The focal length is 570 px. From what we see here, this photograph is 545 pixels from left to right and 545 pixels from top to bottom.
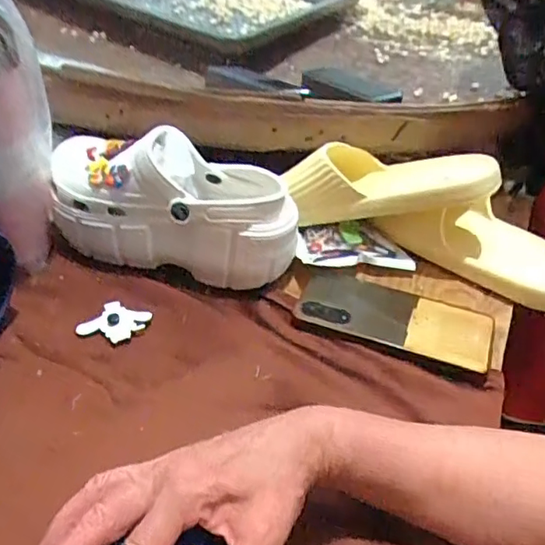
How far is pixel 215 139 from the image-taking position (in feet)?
1.90

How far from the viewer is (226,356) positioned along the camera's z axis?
18.06 inches

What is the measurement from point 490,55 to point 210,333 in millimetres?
751

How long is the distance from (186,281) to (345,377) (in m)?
0.17

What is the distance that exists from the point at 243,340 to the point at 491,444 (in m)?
0.21

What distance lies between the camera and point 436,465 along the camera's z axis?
328 mm

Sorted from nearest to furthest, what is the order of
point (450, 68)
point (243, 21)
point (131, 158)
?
point (131, 158)
point (450, 68)
point (243, 21)

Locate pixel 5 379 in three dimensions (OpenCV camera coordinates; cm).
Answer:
(-20.4, 8.2, 43.3)

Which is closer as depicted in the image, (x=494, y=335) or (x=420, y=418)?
(x=420, y=418)

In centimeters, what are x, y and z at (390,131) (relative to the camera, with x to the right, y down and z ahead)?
(12.3, -14.6, 58.8)

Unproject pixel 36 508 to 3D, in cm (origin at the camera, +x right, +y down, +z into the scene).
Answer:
(-15.0, 14.9, 35.8)

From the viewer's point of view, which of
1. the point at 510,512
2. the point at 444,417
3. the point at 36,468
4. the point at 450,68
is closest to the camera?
the point at 510,512

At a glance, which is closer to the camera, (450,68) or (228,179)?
(228,179)

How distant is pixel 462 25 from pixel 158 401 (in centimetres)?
87.5

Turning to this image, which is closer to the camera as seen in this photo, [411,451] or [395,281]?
[411,451]

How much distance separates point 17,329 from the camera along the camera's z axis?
18.44 inches

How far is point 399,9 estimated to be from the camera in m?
1.05

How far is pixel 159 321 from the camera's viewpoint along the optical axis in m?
0.48

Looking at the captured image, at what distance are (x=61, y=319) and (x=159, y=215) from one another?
4.78 inches

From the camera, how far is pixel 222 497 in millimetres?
279

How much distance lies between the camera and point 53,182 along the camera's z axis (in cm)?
51.9

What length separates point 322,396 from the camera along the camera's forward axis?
43.3cm

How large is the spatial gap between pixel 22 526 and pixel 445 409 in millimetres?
300
